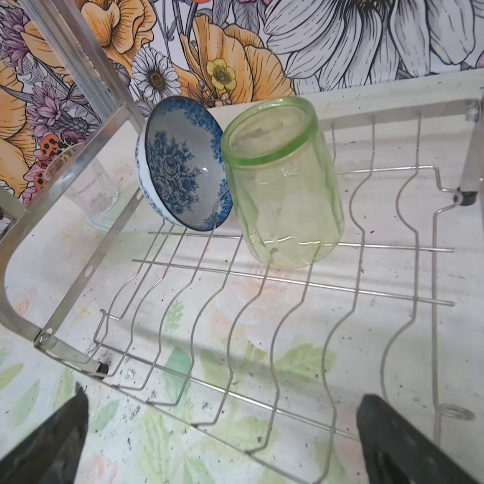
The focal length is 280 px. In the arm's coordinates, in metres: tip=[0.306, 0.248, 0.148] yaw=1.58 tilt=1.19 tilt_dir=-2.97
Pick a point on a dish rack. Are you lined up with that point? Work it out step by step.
Dish rack: at (330, 318)
Spot straight below the gripper: (297, 457)
Error right in the image ≈ 0.044 m
Error up in the image ≈ 0.090 m
Image right, in the arm's axes = (cos(yaw), sin(yaw)) = (cos(1.58), sin(1.58)) = (-0.009, 1.000)
Image up, in the arm's axes = (-sin(yaw), cos(yaw)) = (-1.000, -0.009)
Move = error right × image right + error up × image up = 0.044 × (-0.009, 1.000) + 0.090 × (-1.000, -0.009) = (-0.090, 0.043) m
Goal = tip + move = (0.306, 0.248) + (-0.090, 0.043) = (0.216, 0.291) m
Distance to move = √((-0.090)² + 0.043²) = 0.100 m
Lined up (within 0.02 m)? 0.100 ≥ 0.02, so no
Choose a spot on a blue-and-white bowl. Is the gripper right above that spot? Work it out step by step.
Blue-and-white bowl: at (179, 158)
Spot straight below the gripper: (297, 457)
Error right in the image ≈ -0.070 m
Error up in the image ≈ 0.250 m
Image right, in the arm's axes = (cos(yaw), sin(yaw)) = (cos(1.58), sin(1.58)) = (-0.009, 1.000)
Image up, in the arm's axes = (-sin(yaw), cos(yaw)) = (-1.000, -0.009)
Move = error right × image right + error up × image up = -0.070 × (-0.009, 1.000) + 0.250 × (-1.000, -0.009) = (-0.249, -0.072) m
Goal = tip + move = (0.306, 0.248) + (-0.249, -0.072) = (0.057, 0.176) m
Distance to move = √((-0.249)² + (-0.072)²) = 0.259 m
Lined up (within 0.02 m)? 0.259 ≥ 0.02, so no
